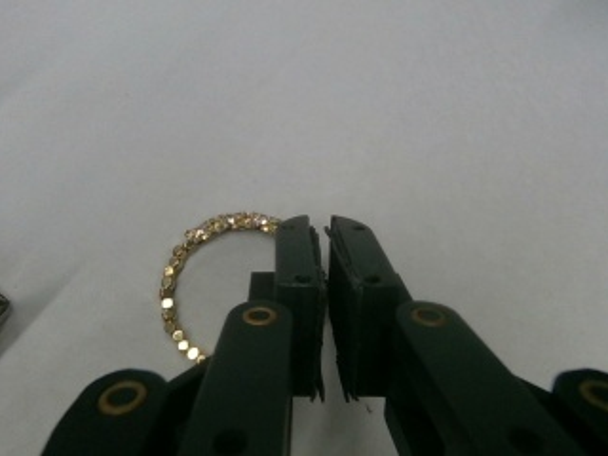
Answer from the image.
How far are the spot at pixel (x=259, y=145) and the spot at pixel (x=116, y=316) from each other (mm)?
64
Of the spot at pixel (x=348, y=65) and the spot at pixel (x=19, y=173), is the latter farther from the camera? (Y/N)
N
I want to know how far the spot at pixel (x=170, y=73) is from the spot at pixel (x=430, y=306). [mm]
110
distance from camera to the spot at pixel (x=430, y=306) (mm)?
73
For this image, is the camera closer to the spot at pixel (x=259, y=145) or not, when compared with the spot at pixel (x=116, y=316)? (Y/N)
N
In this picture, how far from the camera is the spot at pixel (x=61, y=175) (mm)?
116
